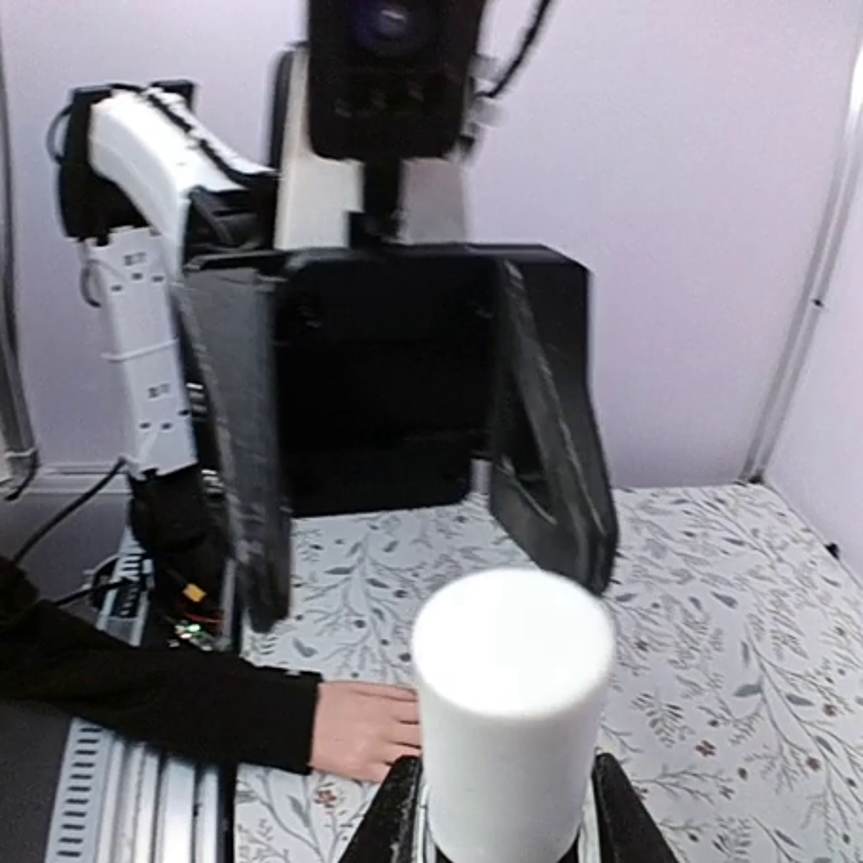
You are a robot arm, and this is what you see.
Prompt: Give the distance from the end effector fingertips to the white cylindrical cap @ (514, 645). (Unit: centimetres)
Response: 6.3

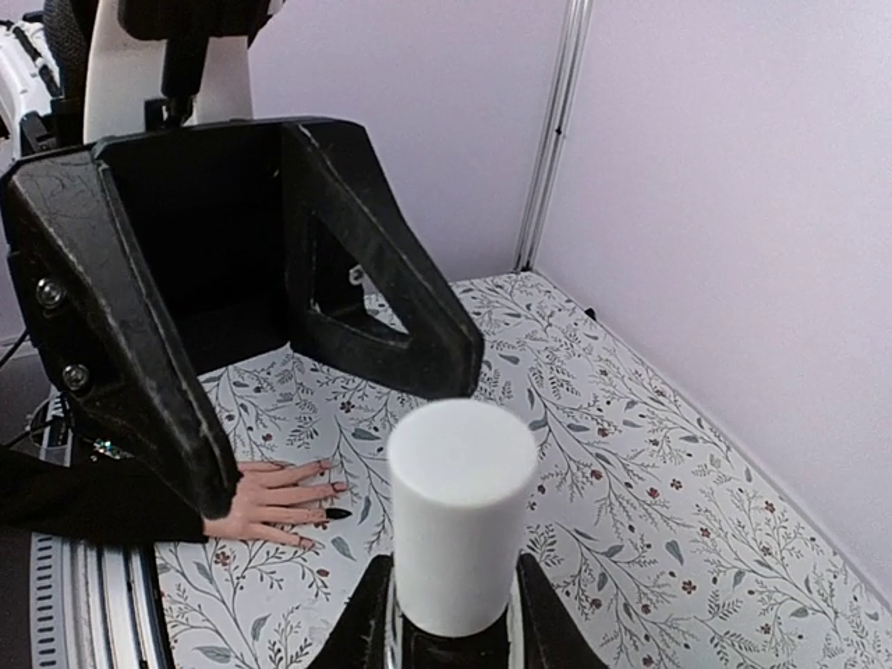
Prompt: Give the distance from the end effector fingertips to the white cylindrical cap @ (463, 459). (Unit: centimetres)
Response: 6.3

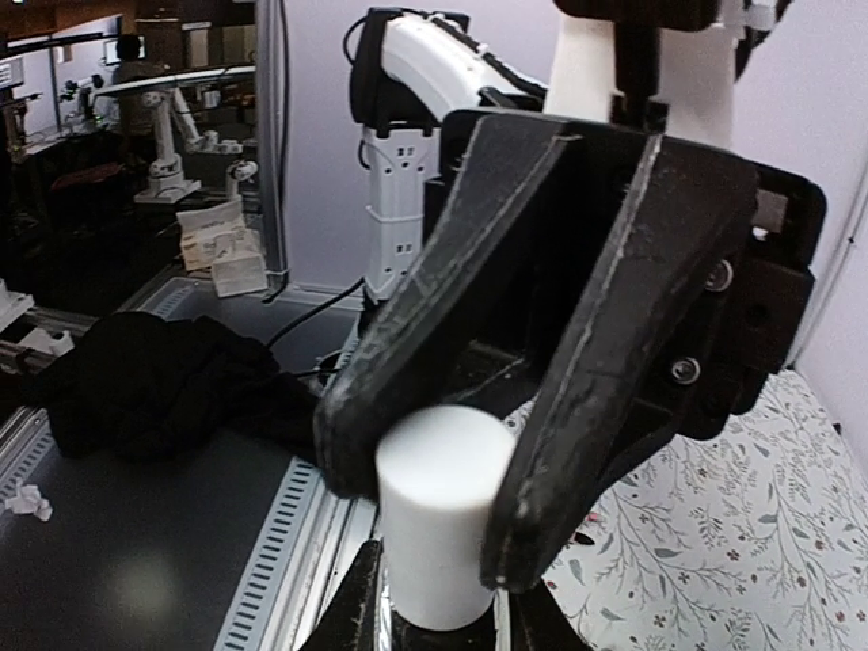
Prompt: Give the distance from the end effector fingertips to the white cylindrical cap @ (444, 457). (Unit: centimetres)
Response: 6.2

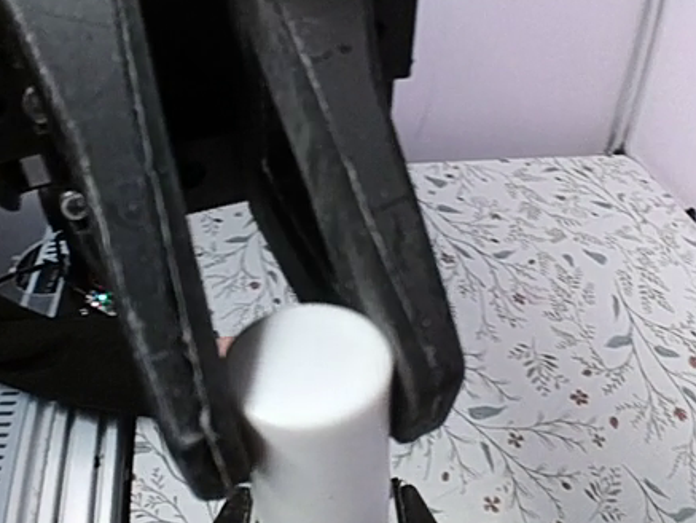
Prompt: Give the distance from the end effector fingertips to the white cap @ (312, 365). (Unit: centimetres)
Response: 6.3

